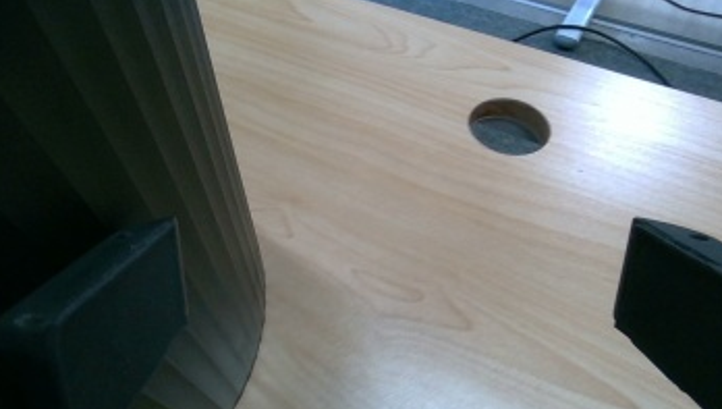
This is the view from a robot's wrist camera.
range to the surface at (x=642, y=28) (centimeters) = 141
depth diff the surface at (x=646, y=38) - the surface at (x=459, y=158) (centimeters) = 112
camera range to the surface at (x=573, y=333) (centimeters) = 20
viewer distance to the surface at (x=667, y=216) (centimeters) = 24
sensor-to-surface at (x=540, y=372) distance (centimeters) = 19
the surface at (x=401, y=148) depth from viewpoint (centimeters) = 27
